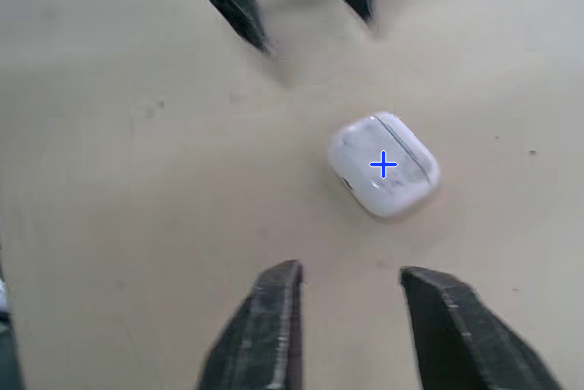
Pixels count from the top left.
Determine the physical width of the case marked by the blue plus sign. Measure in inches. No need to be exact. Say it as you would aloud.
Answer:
two inches
